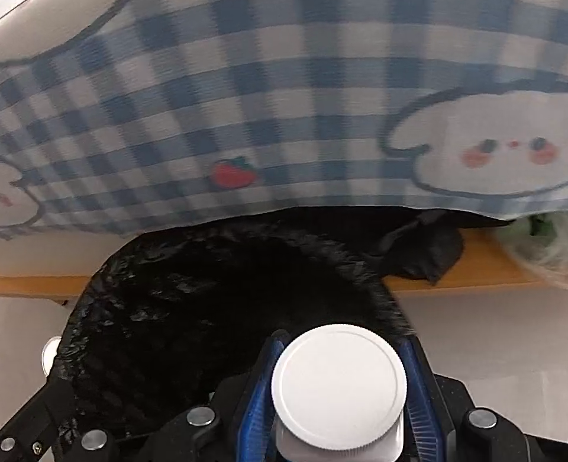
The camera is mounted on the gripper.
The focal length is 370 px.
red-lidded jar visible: false
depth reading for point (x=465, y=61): 113 mm
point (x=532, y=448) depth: 55 mm
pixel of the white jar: (x=340, y=394)
